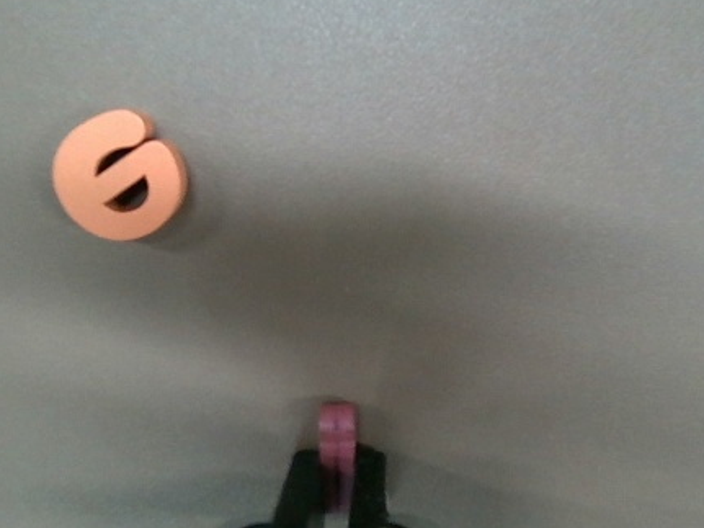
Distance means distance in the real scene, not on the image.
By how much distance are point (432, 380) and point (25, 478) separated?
3.96 inches

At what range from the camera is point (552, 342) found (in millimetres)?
151

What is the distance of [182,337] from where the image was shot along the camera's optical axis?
0.15 metres

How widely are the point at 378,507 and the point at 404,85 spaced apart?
90mm

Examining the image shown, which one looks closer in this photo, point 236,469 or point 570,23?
point 570,23

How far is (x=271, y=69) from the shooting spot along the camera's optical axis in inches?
5.25

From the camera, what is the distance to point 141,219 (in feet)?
0.44

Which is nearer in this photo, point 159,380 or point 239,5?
point 239,5

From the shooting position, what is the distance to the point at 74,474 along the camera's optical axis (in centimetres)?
15.5

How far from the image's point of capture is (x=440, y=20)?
13.2 centimetres

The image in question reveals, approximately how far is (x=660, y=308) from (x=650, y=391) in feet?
0.07

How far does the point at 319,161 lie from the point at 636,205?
0.07 m

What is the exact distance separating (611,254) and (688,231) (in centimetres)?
1.9

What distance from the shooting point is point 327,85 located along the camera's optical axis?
13.4cm

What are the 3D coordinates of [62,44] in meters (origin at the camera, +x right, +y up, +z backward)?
(-0.059, 0.045, -0.131)

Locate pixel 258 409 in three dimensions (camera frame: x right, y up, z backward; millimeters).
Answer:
(-22, -35, -153)

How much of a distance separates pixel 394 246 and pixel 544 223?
3.5 cm

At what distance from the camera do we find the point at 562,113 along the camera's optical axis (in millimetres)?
137

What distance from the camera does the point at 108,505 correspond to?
0.16 m

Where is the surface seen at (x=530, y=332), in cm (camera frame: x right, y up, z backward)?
(4.3, -1.6, -15.0)
